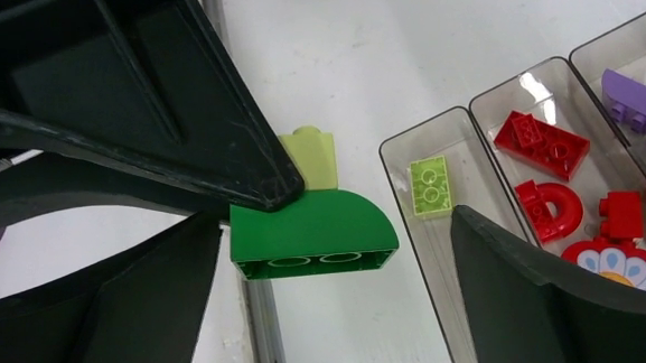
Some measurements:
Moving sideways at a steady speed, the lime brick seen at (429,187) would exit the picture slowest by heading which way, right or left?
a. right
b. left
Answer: b
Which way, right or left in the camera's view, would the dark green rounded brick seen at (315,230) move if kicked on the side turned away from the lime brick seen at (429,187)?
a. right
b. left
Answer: a
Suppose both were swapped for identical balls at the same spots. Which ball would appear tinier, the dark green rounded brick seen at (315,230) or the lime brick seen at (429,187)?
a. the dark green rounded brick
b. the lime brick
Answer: b
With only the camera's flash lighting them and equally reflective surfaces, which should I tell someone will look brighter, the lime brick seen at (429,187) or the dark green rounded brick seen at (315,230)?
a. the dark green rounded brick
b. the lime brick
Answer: a
